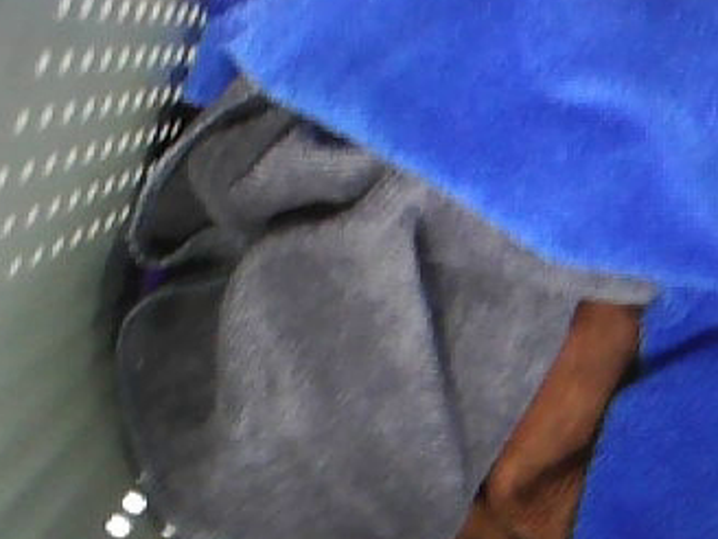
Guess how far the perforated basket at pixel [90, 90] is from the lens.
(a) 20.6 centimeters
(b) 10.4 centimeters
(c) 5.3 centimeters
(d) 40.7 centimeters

(a) 20.6 centimeters

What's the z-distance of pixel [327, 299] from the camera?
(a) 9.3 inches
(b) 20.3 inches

(a) 9.3 inches

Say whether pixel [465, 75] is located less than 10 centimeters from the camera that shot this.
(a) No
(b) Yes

(a) No

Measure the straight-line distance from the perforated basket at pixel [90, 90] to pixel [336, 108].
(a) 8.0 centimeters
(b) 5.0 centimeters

(b) 5.0 centimeters

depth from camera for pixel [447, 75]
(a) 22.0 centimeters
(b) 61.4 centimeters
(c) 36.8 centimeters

(a) 22.0 centimeters

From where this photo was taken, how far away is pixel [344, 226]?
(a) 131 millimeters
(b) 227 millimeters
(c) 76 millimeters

(b) 227 millimeters

